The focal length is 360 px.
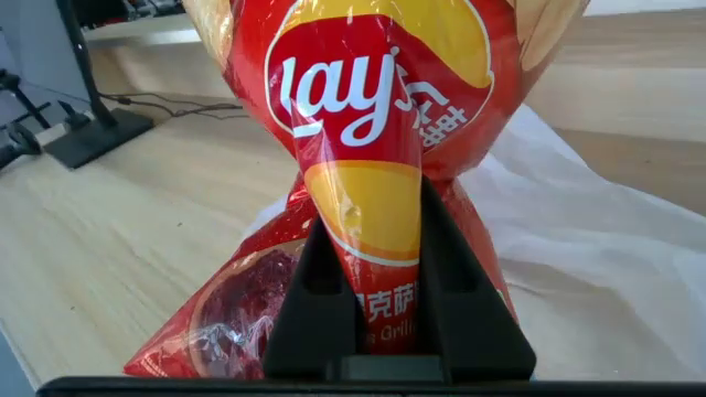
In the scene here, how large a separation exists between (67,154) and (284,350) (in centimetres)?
84.1

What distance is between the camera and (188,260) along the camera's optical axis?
39.8 centimetres

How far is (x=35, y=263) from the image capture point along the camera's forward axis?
45.9cm

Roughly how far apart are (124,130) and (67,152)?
0.358 ft

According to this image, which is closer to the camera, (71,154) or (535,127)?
(535,127)

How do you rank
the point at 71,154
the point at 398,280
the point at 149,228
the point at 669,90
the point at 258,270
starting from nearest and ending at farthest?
the point at 398,280 → the point at 258,270 → the point at 669,90 → the point at 149,228 → the point at 71,154

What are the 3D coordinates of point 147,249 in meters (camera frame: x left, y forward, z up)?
(0.247, 0.431, -0.064)

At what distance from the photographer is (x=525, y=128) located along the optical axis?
260 millimetres

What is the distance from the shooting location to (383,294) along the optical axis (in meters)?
0.075

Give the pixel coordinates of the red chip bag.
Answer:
[386,121]

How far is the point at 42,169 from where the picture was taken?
2.279ft

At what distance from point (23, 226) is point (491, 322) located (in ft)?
2.308

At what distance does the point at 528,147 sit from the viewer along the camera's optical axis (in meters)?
0.259

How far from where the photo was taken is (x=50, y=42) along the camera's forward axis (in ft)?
1.901

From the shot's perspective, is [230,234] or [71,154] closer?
[230,234]

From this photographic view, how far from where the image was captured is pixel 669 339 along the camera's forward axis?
23.4cm

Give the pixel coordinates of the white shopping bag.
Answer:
(619, 264)

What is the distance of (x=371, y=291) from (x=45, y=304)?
47.9cm

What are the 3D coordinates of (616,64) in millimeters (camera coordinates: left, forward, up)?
(-261, 358, 132)
